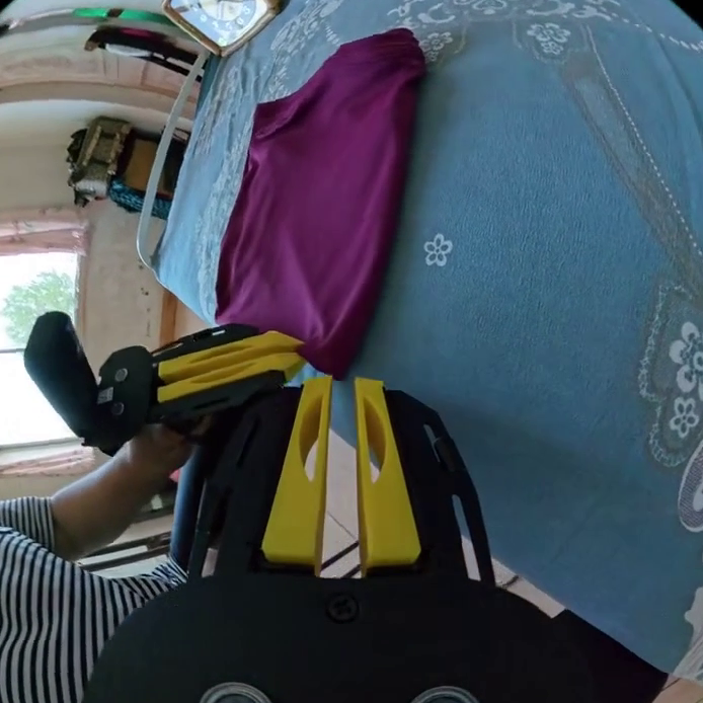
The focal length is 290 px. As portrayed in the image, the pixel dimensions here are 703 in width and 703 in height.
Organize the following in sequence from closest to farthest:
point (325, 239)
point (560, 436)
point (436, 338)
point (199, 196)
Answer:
1. point (560, 436)
2. point (436, 338)
3. point (325, 239)
4. point (199, 196)

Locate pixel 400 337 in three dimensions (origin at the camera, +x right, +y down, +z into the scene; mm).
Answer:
(51, -15, 298)

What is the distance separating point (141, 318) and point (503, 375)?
4628mm

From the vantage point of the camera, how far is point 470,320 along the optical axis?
0.249 meters

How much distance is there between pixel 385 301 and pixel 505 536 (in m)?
0.269

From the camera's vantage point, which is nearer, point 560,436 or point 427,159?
point 560,436

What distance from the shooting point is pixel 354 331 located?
32.1 centimetres

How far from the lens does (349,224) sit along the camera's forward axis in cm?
34.5

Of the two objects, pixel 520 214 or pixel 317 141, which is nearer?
pixel 520 214

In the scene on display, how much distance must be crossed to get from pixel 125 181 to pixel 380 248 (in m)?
3.405

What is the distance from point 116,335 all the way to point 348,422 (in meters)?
4.560

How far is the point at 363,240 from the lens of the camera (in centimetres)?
32.7

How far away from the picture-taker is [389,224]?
1.015 feet

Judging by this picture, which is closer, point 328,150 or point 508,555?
point 508,555

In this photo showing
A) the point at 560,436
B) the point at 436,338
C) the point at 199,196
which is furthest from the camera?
the point at 199,196

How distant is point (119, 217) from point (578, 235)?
172.23 inches

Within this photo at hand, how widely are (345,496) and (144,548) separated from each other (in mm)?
1277

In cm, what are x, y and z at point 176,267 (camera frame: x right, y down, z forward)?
(-69.1, -35.4, 100.2)

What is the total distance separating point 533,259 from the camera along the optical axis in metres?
0.212

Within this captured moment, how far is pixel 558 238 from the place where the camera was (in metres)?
0.197

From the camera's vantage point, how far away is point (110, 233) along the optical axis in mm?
2765

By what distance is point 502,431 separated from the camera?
0.723 feet

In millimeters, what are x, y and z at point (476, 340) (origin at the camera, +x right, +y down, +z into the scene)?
(112, -12, 244)
